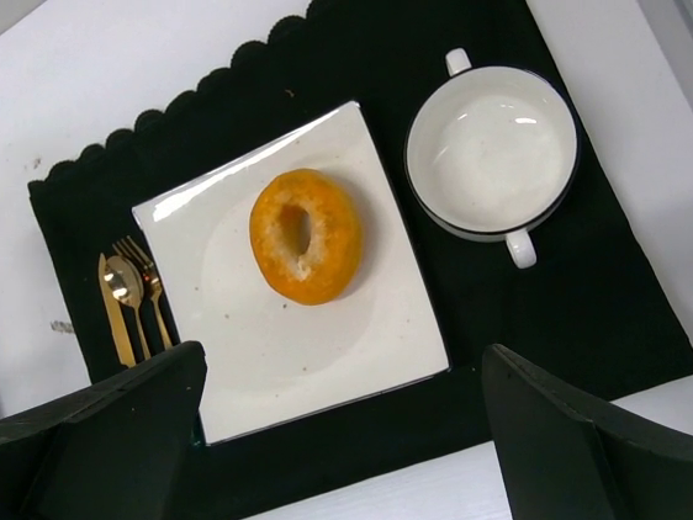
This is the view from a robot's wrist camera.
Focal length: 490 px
Pushing a blind up over this picture from the bottom, which disappears first: the cutlery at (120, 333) or the cup?
(A) the cup (B) the cutlery
B
Is the right half of the image free of the cup?
(A) yes (B) no
B
To stop the cup from being pushed sideways into the cutlery, which side of the cup should a stopper go on, right or left, as the camera sees it?
(A) right (B) left
B
Scanning the photo from top to bottom, which of the cup or the cutlery would you reach first?
(A) the cutlery (B) the cup
B
If the image were rotated 180 degrees, which side would the cutlery be on, right or left?
(A) right (B) left
A
